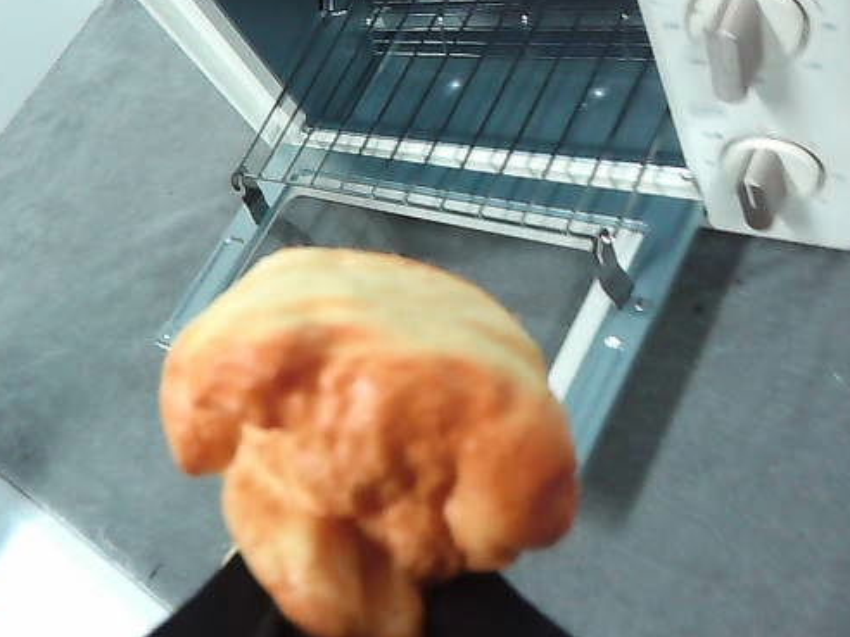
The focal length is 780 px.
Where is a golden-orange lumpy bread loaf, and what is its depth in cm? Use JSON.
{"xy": [367, 399], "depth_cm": 8.0}
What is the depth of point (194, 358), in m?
0.086
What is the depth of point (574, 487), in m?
0.091
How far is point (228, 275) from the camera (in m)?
0.510
